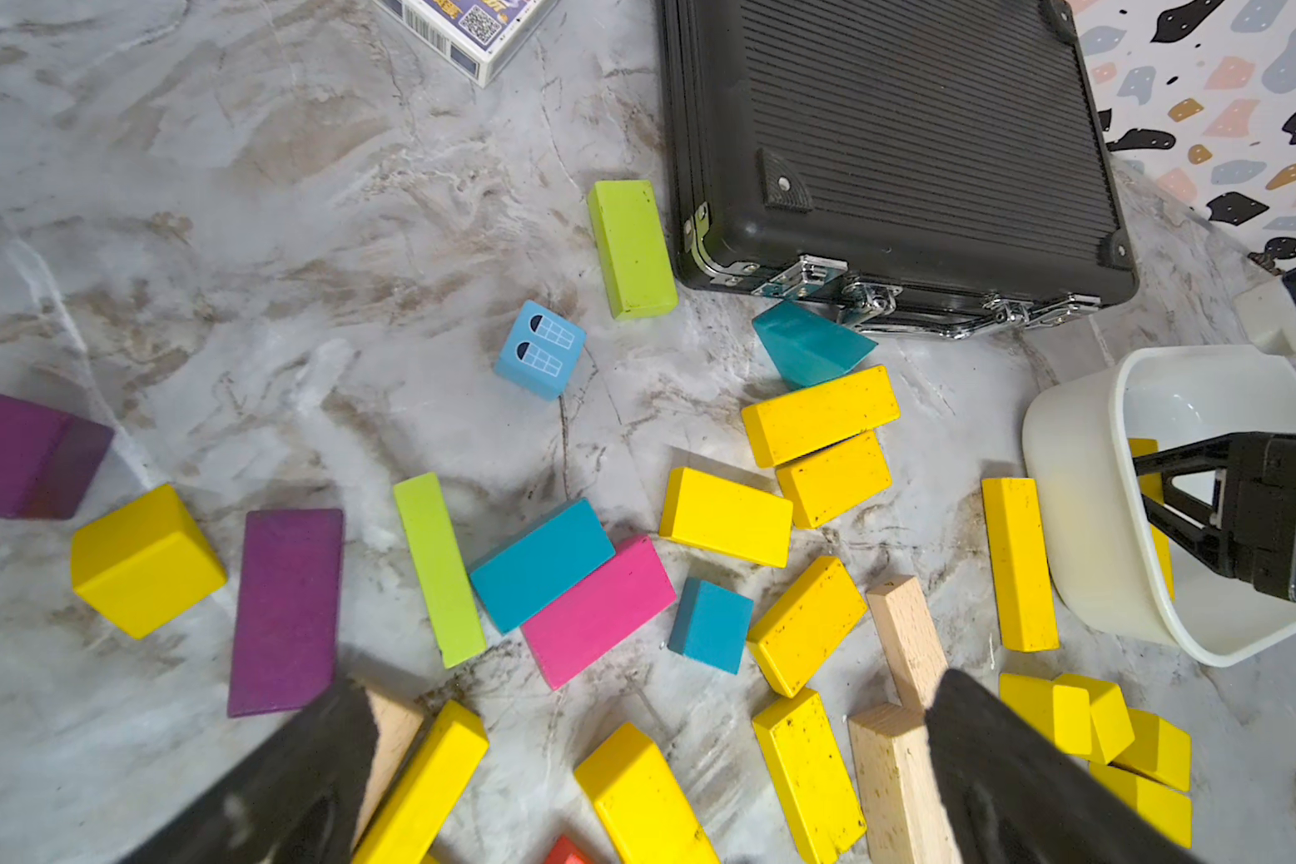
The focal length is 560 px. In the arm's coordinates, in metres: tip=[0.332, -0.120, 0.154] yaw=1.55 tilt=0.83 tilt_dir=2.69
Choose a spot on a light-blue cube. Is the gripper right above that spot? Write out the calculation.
Light-blue cube: at (539, 355)
Going straight down, the gripper lands at: (510, 622)
Offset right in the picture ≈ 0.007 m
Offset up in the picture ≈ 0.094 m
Picture right, in the arm's axes = (cos(yaw), sin(yaw)) = (cos(1.55), sin(1.55)) = (0.021, 1.000)
Picture up, in the arm's axes = (-sin(yaw), cos(yaw)) = (-1.000, 0.021)
Move = offset right × picture right + offset up × picture up = 0.007 × (0.021, 1.000) + 0.094 × (-1.000, 0.021) = (-0.094, 0.009) m
Goal = tip + move = (0.332, -0.120) + (-0.094, 0.009) = (0.238, -0.111) m
Distance to move = √((-0.094)² + 0.009²) = 0.094 m
Lined up (within 0.02 m)? 0.094 ≥ 0.02, so no
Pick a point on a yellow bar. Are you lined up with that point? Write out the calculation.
Yellow bar: at (817, 612)
Going straight down, the gripper lands at: (510, 622)
Offset right in the picture ≈ 0.144 m
Offset up in the picture ≈ -0.004 m
Picture right, in the arm's axes = (cos(yaw), sin(yaw)) = (cos(1.55), sin(1.55)) = (0.021, 1.000)
Picture up, in the arm's axes = (-sin(yaw), cos(yaw)) = (-1.000, 0.021)
Move = offset right × picture right + offset up × picture up = 0.144 × (0.021, 1.000) + (-0.004) × (-1.000, 0.021) = (0.007, 0.144) m
Goal = tip + move = (0.332, -0.120) + (0.007, 0.144) = (0.339, 0.024) m
Distance to move = √(0.007² + 0.144²) = 0.144 m
Lined up (within 0.02 m)? 0.144 ≥ 0.02, so no
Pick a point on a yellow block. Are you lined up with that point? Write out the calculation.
Yellow block: at (146, 567)
Going straight down, the gripper lands at: (510, 622)
Offset right in the picture ≈ -0.108 m
Offset up in the picture ≈ 0.019 m
Picture right, in the arm's axes = (cos(yaw), sin(yaw)) = (cos(1.55), sin(1.55)) = (0.021, 1.000)
Picture up, in the arm's axes = (-sin(yaw), cos(yaw)) = (-1.000, 0.021)
Move = offset right × picture right + offset up × picture up = -0.108 × (0.021, 1.000) + 0.019 × (-1.000, 0.021) = (-0.021, -0.108) m
Goal = tip + move = (0.332, -0.120) + (-0.021, -0.108) = (0.311, -0.228) m
Distance to move = √((-0.021)² + (-0.108)²) = 0.110 m
Lined up (within 0.02 m)? 0.110 ≥ 0.02, so no
